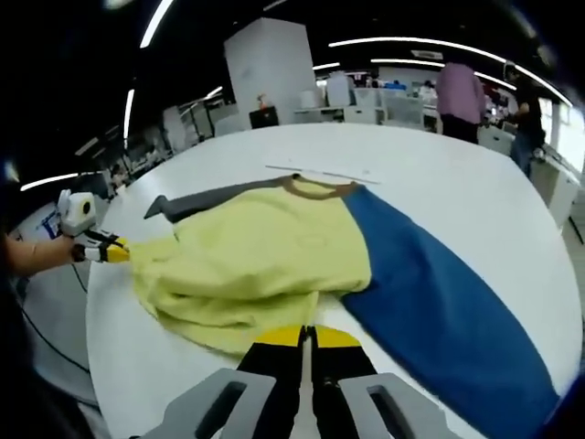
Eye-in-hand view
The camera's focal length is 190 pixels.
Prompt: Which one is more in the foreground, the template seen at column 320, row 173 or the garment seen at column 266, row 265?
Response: the garment

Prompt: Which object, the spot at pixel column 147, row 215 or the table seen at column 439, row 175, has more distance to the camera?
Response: the spot at pixel column 147, row 215

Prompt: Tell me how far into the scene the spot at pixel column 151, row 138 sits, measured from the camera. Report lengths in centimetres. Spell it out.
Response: three hundred fifty-three centimetres

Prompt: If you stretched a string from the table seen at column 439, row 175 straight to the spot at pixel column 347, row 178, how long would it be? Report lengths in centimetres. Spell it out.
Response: nineteen centimetres

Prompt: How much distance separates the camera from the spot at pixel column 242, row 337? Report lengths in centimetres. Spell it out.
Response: fourteen centimetres

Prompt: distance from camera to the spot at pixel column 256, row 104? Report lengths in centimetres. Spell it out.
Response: two hundred forty-one centimetres

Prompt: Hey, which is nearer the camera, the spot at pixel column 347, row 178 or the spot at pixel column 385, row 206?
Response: the spot at pixel column 385, row 206

